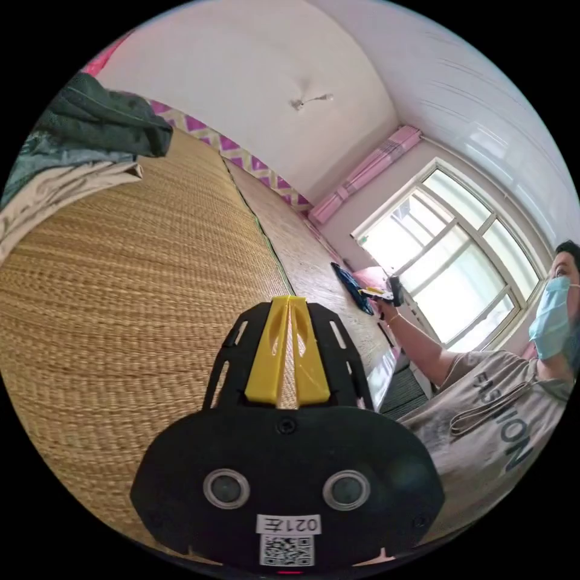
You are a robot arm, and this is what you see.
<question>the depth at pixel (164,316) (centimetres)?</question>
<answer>17.1 centimetres</answer>
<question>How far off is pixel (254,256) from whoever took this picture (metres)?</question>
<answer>0.434 metres</answer>
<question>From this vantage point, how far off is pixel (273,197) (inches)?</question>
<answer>65.8 inches</answer>
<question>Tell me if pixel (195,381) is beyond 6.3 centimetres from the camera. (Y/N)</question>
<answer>Y</answer>
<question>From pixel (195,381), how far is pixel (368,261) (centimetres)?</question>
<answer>234.5 centimetres</answer>
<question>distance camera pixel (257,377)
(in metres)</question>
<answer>0.068 metres</answer>
